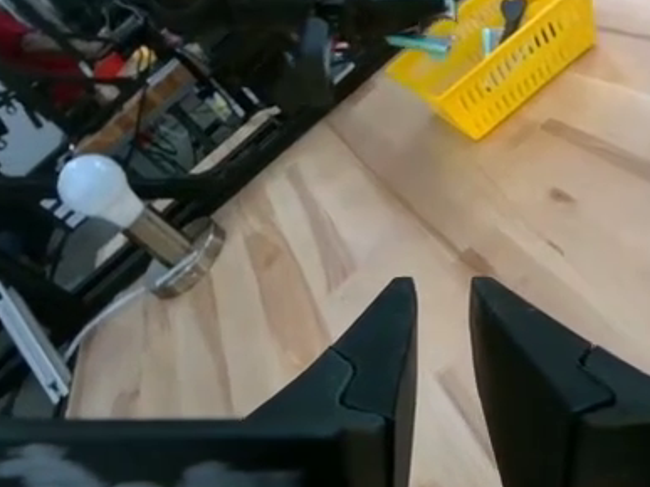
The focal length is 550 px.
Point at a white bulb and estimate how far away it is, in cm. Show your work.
Position in the image: (96, 193)
Edges: (93, 215), (112, 161)
Size in pixels = √((112 − 93)² + (215 − 161)²) = 57 px
Physical size ≈ 5.4 cm
Distance = focal length × physical size ÷ size in pixels = 550 × 5.4 ÷ 57 = 52.1 cm
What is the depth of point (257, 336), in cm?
42.4
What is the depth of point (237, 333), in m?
0.442
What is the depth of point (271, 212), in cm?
55.6
